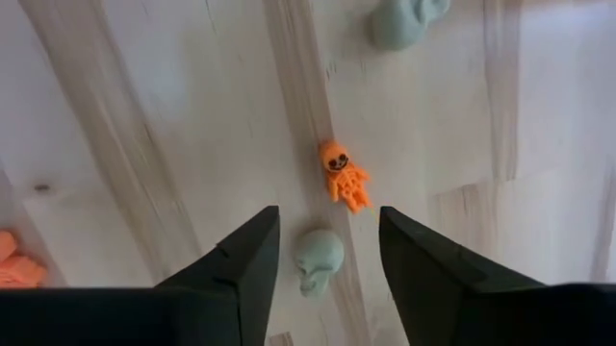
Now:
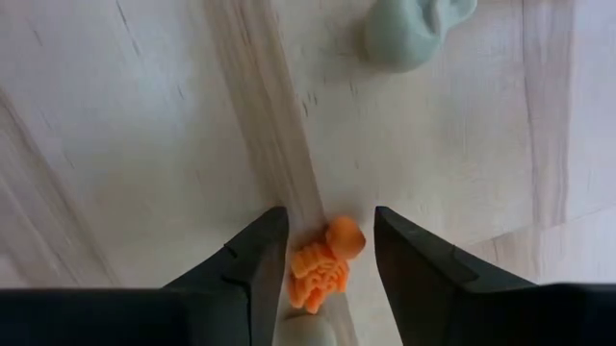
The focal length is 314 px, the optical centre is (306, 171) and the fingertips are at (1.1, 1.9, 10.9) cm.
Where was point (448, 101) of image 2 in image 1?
[430, 77]
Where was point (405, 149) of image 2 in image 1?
[398, 113]
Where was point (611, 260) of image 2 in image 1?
[551, 212]
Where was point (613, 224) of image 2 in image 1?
[550, 182]
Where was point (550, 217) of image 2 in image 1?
[505, 173]
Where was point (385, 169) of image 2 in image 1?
[384, 128]
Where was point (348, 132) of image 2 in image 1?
[358, 94]
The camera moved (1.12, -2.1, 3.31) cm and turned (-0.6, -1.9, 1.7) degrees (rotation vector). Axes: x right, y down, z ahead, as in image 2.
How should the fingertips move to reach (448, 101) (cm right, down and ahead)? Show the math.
Match in image 1: (430, 77)
Lens distortion: small
Without the rotation = (430, 77) rotated by (0.6, 1.9, -1.7) degrees = (440, 68)
Parallax in y = 68 − 101 = -33 px
Pixels from centre = 68 − 171 = -103 px
Depth = (focal length × move down − pixels from centre × move ahead) ÷ parallax = (314 × (-2.1) − (-103) × 3.31) ÷ (-33) = (-659.4 − (-340.93)) ÷ (-33) = -318.47 ÷ (-33) = 9.7 cm
Right of the camera = (x − centre x) × depth ÷ focal length = (448 − 306) × 9.7 ÷ 314 = 4.4 cm
Down from the camera = (y − centre y) × depth ÷ focal length = (101 − 171) × 9.7 ÷ 314 = -2.2 cm
Offset = (right, down, depth) − fingertips = (4.4, -2.2, 9.7) − (1.1, 1.9, 10.9) = (3.3, -4.1, -1.2) cm
Would the fingertips close on that exact spot? no
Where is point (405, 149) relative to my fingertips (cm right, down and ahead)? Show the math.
Match in image 1: (398, 113)
Lens distortion: small
Without the rotation = (398, 113) rotated by (0.6, 1.9, -1.7) degrees = (408, 106)
Parallax in y = 106 − 149 = -43 px
Pixels from centre = 106 − 171 = -65 px
Depth = (focal length × move down − pixels from centre × move ahead) ÷ parallax = (314 × (-2.1) − (-65) × 3.31) ÷ (-43) = (-659.4 − (-215.15)) ÷ (-43) = -444.25 ÷ (-43) = 10.3 cm
Right of the camera = (x − centre x) × depth ÷ focal length = (405 − 306) × 10.3 ÷ 314 = 3.2 cm
Down from the camera = (y − centre y) × depth ÷ focal length = (149 − 171) × 10.3 ÷ 314 = -0.7 cm
Offset = (right, down, depth) − fingertips = (3.2, -0.7, 10.3) − (1.1, 1.9, 10.9) = (2.1, -2.6, -0.6) cm
Would the fingertips close on that exact spot? no
